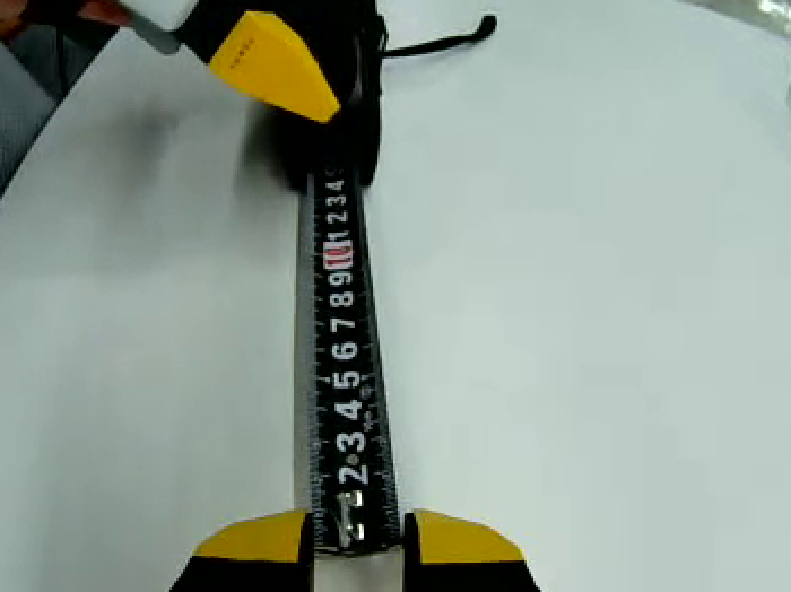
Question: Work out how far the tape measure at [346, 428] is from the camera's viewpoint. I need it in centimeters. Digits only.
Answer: 12.3

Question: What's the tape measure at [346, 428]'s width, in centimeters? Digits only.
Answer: 2.3

